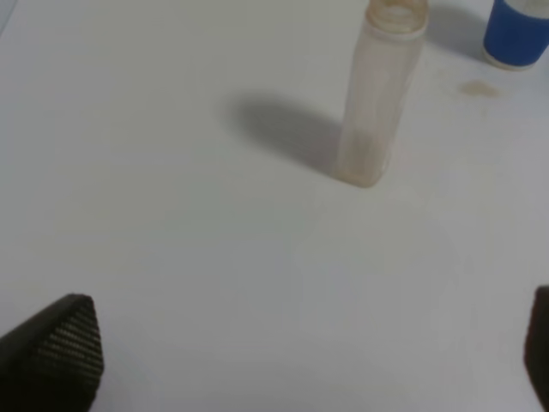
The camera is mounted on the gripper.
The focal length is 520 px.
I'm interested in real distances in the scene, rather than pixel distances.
[INFO] pixel (77, 43) to pixel (310, 312) dist: 0.383 metres
[INFO] camera-to-pixel (181, 167) distance: 0.445 metres
[INFO] viewer distance to pixel (310, 312): 0.366 metres
